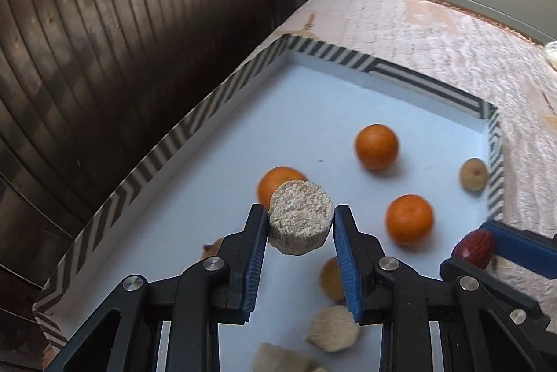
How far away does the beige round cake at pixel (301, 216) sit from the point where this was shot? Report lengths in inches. 4.5 inches.
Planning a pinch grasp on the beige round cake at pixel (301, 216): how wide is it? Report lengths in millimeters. 27 millimeters.
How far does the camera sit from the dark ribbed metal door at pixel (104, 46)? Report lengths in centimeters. 21.3 centimeters.
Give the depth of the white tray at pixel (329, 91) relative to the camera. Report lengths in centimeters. 25.3 centimeters.
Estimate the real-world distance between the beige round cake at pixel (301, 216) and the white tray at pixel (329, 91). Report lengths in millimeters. 165 millimeters.
